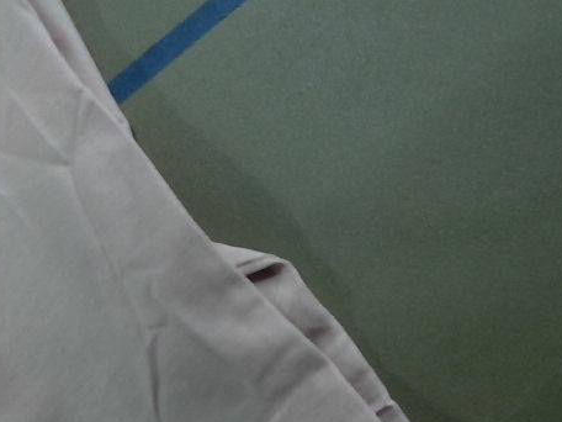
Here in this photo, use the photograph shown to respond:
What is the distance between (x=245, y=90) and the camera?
193mm

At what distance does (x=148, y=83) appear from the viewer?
0.670ft

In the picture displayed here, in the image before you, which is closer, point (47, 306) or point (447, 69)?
point (447, 69)

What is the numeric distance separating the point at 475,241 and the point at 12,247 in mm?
154

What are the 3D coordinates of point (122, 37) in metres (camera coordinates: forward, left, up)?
(0.211, 0.057, 0.063)

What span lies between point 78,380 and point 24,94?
0.10m

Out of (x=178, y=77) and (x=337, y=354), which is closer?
(x=337, y=354)

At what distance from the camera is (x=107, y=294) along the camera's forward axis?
0.19 metres

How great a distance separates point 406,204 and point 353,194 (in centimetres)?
1.7

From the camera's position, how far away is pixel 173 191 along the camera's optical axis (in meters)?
0.19

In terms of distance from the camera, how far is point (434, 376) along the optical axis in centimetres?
15.9

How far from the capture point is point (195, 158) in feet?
0.63

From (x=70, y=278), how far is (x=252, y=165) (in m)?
0.07

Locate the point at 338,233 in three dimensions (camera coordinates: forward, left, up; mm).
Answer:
(175, -18, -7)

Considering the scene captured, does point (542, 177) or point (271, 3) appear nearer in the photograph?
point (542, 177)

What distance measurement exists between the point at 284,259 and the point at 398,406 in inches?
2.16

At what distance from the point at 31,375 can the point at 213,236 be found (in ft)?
0.25

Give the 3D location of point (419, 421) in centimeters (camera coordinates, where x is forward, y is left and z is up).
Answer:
(15.7, -3.9, -5.9)

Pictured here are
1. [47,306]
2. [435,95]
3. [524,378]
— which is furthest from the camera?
[47,306]

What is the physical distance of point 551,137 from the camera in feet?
0.53

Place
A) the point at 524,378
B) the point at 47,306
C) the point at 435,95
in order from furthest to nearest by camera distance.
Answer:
the point at 47,306 → the point at 435,95 → the point at 524,378

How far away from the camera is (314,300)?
0.17 metres

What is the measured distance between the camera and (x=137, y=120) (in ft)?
0.66
